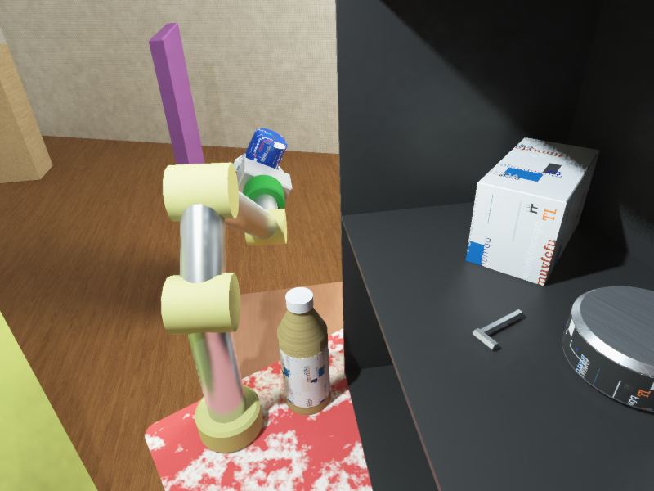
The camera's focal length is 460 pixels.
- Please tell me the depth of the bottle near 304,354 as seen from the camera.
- 513 mm
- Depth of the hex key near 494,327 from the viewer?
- 331 mm
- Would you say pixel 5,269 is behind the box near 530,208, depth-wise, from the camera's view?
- Yep
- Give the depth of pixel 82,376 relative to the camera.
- 1623 mm
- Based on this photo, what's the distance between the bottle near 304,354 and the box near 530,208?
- 284 mm
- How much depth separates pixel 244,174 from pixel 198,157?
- 898 mm
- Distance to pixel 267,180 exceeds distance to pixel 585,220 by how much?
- 354 mm
